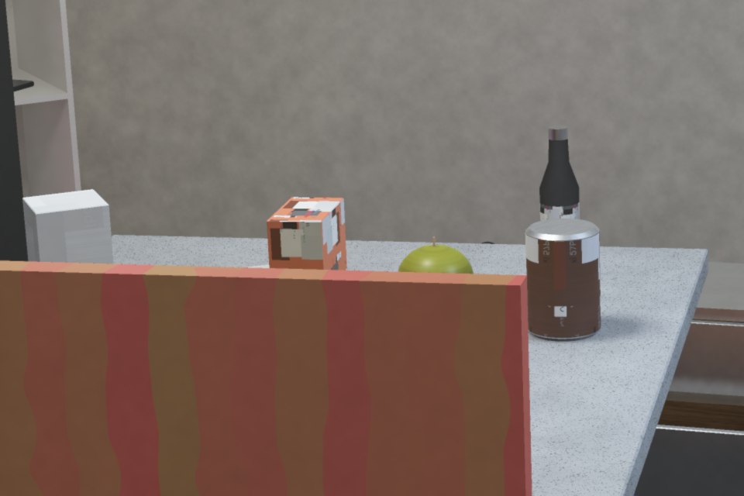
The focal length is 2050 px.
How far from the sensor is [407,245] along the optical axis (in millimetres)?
2426

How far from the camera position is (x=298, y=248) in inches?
76.49

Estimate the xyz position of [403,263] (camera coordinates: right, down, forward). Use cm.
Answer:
(3.3, 1.6, 212.6)

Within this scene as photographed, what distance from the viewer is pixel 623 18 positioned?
4140mm

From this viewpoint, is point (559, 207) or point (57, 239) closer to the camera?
point (57, 239)

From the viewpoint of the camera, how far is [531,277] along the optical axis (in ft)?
6.711

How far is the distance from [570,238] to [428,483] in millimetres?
874

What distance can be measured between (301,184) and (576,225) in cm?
245.6

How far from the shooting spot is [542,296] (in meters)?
2.038

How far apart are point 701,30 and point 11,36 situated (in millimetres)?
1387

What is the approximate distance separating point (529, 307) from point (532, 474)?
0.377m

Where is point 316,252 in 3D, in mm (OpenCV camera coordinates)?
(-53, 4, 1940)

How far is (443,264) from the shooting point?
6.899 feet

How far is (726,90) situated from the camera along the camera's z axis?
410.8 centimetres

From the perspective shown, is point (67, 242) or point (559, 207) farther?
point (559, 207)

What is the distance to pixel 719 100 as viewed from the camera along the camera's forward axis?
4.118 meters

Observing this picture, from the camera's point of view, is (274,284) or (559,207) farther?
(559,207)
